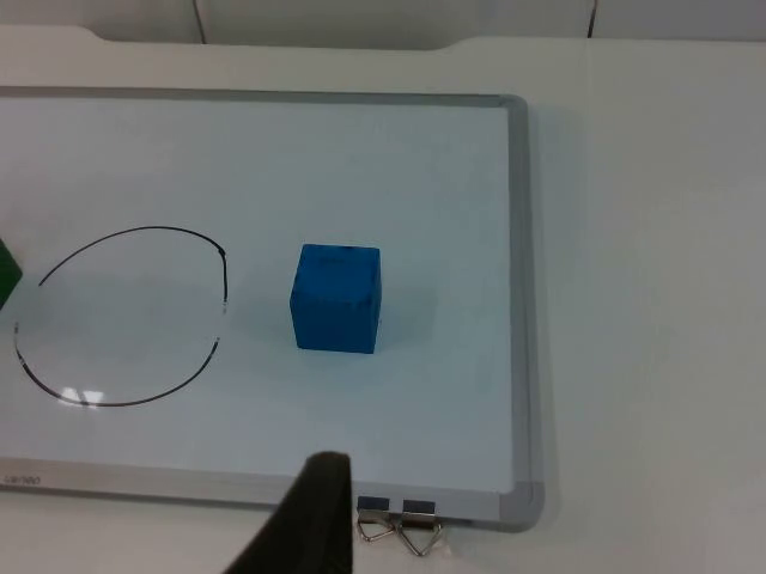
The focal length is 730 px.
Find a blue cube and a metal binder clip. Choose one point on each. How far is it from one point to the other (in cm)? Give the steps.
Blue cube: at (336, 287), depth ≈ 44.1 cm
Metal binder clip: at (419, 513), depth ≈ 39.4 cm
Difference across the image ≈ 13.2 cm
Depth difference = 44.1 - 39.4 = 4.7 cm
Total distance = sqrt(difference across the image^2 + depth difference^2) = sqrt(13.2^2 + 4.7^2) = 14.0 cm
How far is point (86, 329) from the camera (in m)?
0.495
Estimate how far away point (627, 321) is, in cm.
48.4
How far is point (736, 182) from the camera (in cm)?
56.5
